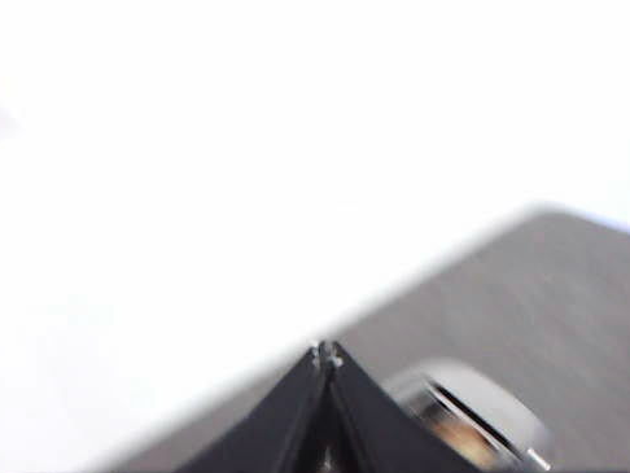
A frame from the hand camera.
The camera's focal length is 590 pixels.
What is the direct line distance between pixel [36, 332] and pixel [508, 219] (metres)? 0.850 meters.
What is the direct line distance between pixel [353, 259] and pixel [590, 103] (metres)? 0.540 meters.
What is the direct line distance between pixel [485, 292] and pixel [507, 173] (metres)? 0.290 meters.
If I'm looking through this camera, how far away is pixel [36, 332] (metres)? 0.747 meters.
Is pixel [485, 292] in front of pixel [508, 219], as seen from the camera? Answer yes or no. Yes.
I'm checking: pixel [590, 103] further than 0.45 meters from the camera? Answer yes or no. Yes.
